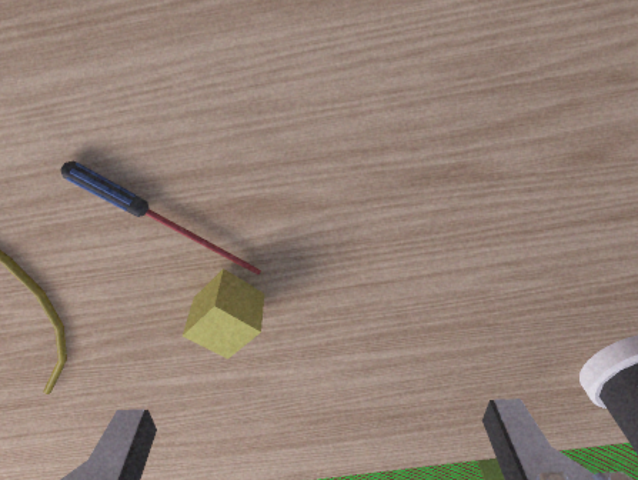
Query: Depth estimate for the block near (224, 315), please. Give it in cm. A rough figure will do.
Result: Roughly 25 cm.
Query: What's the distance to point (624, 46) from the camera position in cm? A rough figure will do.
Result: Roughly 21 cm.
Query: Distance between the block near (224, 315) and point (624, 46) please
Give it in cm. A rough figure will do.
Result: Roughly 27 cm.
